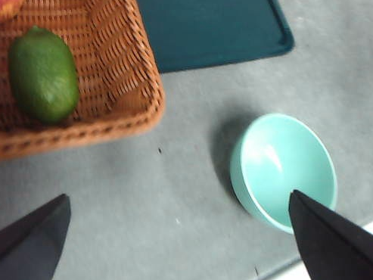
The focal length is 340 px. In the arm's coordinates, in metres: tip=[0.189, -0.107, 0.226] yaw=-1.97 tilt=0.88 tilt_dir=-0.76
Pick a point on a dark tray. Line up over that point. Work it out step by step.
Dark tray: pixel (201, 8)
Where the gripper would land: (89, 250)
Gap right in the image ≈ 0.109 m
Gap up in the image ≈ 0.295 m
Image right, in the arm's axes = (cos(yaw), sin(yaw)) = (cos(-1.97), sin(-1.97)) = (-0.389, -0.921)
Image up, in the arm's axes = (-sin(yaw), cos(yaw)) = (0.921, -0.389)
Move = gap right · image right + gap up · image up = 0.109 · (-0.389, -0.921) + 0.295 · (0.921, -0.389) = (0.229, -0.215) m
Goal = tip + move = (0.189, -0.107) + (0.229, -0.215) = (0.418, -0.322) m
Length of the move = √(0.229² + (-0.215)²) = 0.314 m
Already lined up (within 0.02 m)? 0.314 ≥ 0.02, so no
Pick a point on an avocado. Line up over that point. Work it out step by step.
Avocado: pixel (44, 73)
Where the gripper would land: (89, 250)
Gap right in the image ≈ -0.059 m
Gap up in the image ≈ 0.121 m
Image right, in the arm's axes = (cos(yaw), sin(yaw)) = (cos(-1.97), sin(-1.97)) = (-0.389, -0.921)
Image up, in the arm's axes = (-sin(yaw), cos(yaw)) = (0.921, -0.389)
Move = gap right · image right + gap up · image up = -0.059 · (-0.389, -0.921) + 0.121 · (0.921, -0.389) = (0.134, 0.007) m
Goal = tip + move = (0.189, -0.107) + (0.134, 0.007) = (0.323, -0.100) m
Length of the move = √(0.134² + 0.007²) = 0.134 m
Already lined up (within 0.02 m)? 0.134 ≥ 0.02, so no
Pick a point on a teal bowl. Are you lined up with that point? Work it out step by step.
Teal bowl: pixel (284, 169)
Where the gripper would land: (89, 250)
Gap right in the image ≈ 0.220 m
Gap up in the image ≈ 0.095 m
Image right, in the arm's axes = (cos(yaw), sin(yaw)) = (cos(-1.97), sin(-1.97)) = (-0.389, -0.921)
Image up, in the arm's axes = (-sin(yaw), cos(yaw)) = (0.921, -0.389)
Move = gap right · image right + gap up · image up = 0.220 · (-0.389, -0.921) + 0.095 · (0.921, -0.389) = (0.002, -0.240) m
Goal = tip + move = (0.189, -0.107) + (0.002, -0.240) = (0.191, -0.347) m
Length of the move = √(0.002² + (-0.240)²) = 0.240 m
Lined up (within 0.02 m)? 0.240 ≥ 0.02, so no
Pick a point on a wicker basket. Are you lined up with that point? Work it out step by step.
Wicker basket: pixel (125, 51)
Where the gripper would land: (89, 250)
Gap right in the image ≈ 0.006 m
Gap up in the image ≈ 0.173 m
Image right, in the arm's axes = (cos(yaw), sin(yaw)) = (cos(-1.97), sin(-1.97)) = (-0.389, -0.921)
Image up, in the arm's axes = (-sin(yaw), cos(yaw)) = (0.921, -0.389)
Move = gap right · image right + gap up · image up = 0.006 · (-0.389, -0.921) + 0.173 · (0.921, -0.389) = (0.157, -0.073) m
Goal = tip + move = (0.189, -0.107) + (0.157, -0.073) = (0.346, -0.180) m
Length of the move = √(0.157² + (-0.073)²) = 0.173 m
Lined up (within 0.02 m)? 0.173 ≥ 0.02, so no
